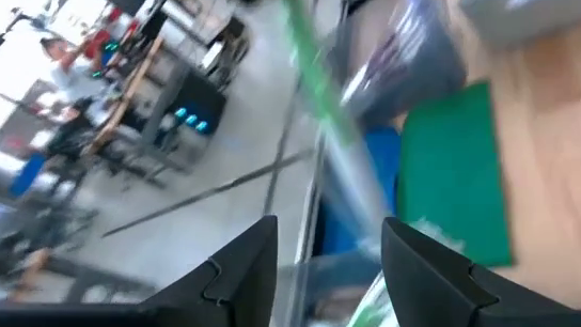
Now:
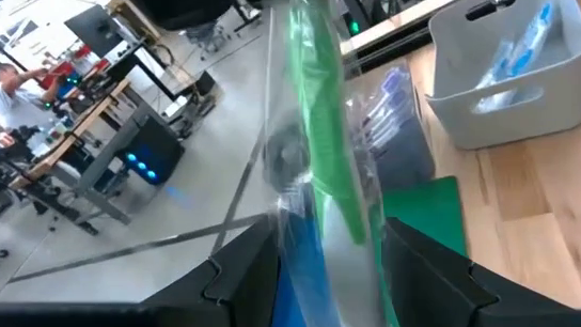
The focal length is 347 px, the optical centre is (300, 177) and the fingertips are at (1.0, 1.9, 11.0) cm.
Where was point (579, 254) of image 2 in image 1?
out of view
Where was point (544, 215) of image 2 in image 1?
[578, 102]
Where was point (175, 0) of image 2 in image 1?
out of view
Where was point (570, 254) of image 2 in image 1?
out of view
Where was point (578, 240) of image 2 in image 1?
out of view
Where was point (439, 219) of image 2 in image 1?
[470, 124]
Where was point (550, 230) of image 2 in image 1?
out of view
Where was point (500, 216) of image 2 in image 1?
[532, 111]
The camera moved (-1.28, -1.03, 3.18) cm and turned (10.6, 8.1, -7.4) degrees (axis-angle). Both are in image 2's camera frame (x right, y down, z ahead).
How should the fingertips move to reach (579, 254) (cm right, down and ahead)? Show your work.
Same point in image 1: out of view, so can't triangulate
Estimated depth ~ 25.4 cm
Right of the camera ~ 20.7 cm
Down from the camera ~ 5.8 cm
Offset = (right, down, depth) - fingertips = (20.7, 5.8, 25.4) - (1.0, 1.9, 11.0) = (19.7, 3.9, 14.4) cm
Is that point where the fingertips would close? no
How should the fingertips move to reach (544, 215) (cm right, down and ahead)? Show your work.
Same point in image 1: (578, 102)
Lens distortion: small
Corrected for the turn = (578, 102) rotated by (-10.6, -8.1, 7.4) degrees = (505, 201)
Parallax in x = 505 - 544 = -39 px
Pixels from centre = 505 - 300 = 205 px
Depth = (focal length * move right - pixels from centre * move ahead) / parallax = (347 * (-1.28) - 205 * 3.18) / (-39) = (-444.16 - 651.9) / (-39) = -1096.06 / (-39) = 28.1 cm
Right of the camera ~ 20.0 cm
Down from the camera ~ 3.1 cm
Offset = (right, down, depth) - fingertips = (20.0, 3.1, 28.1) - (1.0, 1.9, 11.0) = (19.0, 1.2, 17.1) cm
Is that point where the fingertips would close? no
